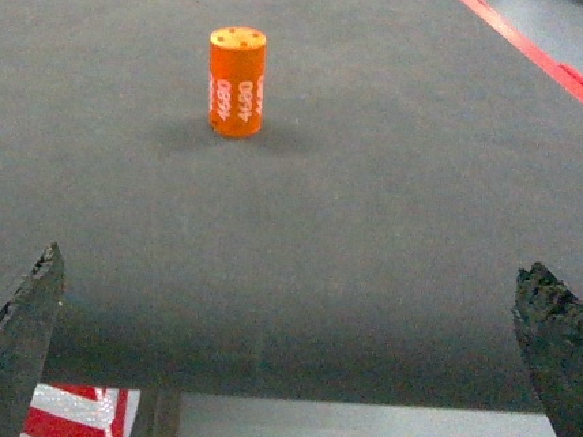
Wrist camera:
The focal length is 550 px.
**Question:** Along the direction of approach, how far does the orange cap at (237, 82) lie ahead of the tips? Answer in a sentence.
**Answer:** The approach depth from the fingertips to the orange cap at (237, 82) is about 32.5 centimetres.

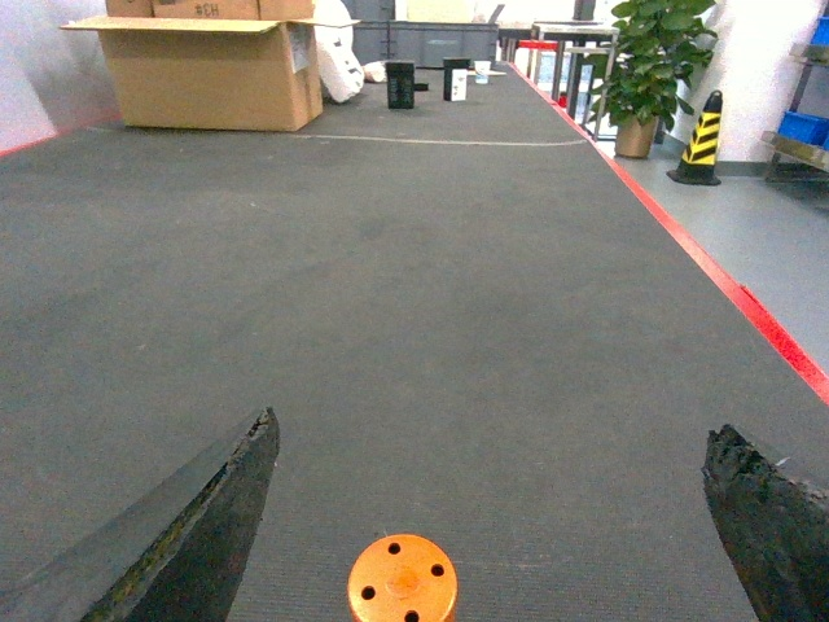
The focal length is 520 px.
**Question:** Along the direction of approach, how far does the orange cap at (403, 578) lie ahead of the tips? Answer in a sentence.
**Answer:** The approach depth from the fingertips to the orange cap at (403, 578) is about 5.8 centimetres.

